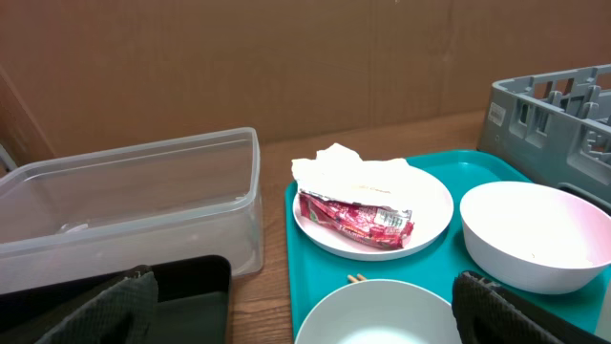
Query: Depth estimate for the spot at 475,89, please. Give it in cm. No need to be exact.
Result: 61 cm
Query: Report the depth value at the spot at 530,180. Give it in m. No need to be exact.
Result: 0.39 m
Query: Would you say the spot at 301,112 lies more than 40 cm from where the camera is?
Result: yes
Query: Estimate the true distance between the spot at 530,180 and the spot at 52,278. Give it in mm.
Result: 532 mm
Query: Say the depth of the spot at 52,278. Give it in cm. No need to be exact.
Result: 28 cm
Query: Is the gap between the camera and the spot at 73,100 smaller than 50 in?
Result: yes
